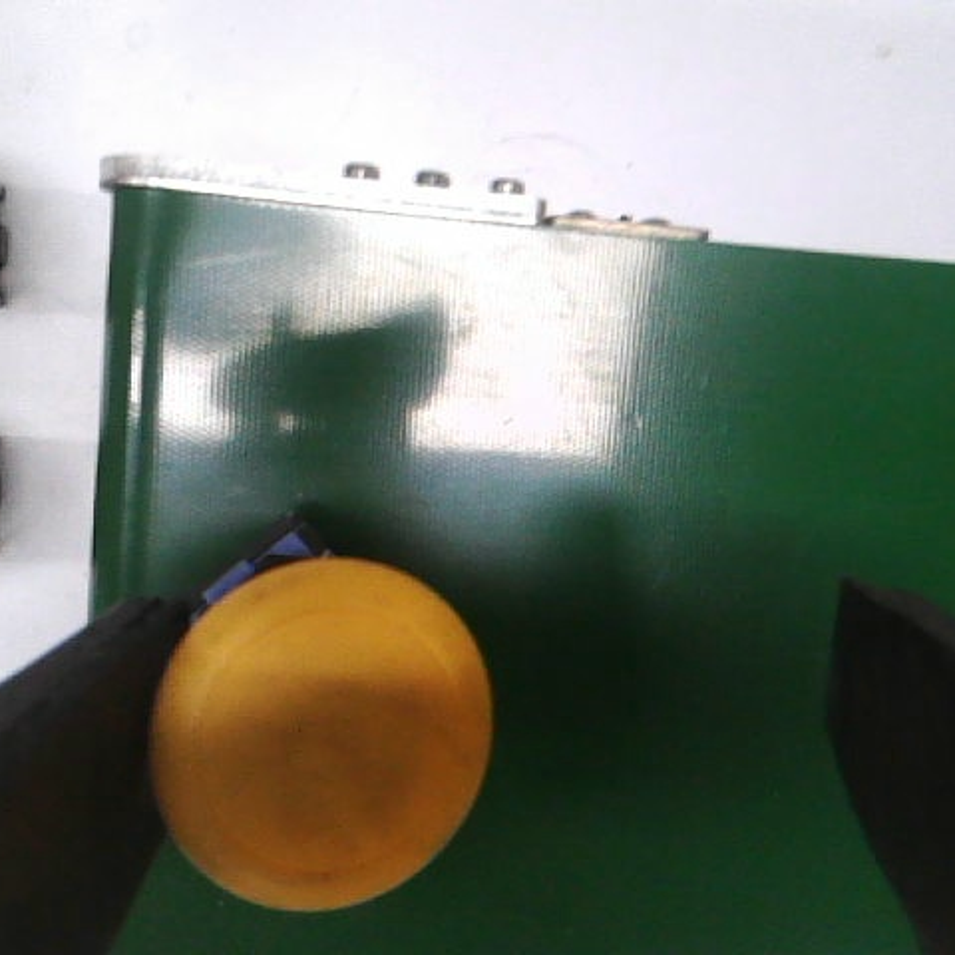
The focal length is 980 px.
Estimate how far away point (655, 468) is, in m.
0.19
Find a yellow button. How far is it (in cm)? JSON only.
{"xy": [321, 727], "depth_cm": 9.9}
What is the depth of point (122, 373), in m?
0.18
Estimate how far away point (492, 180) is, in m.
0.26
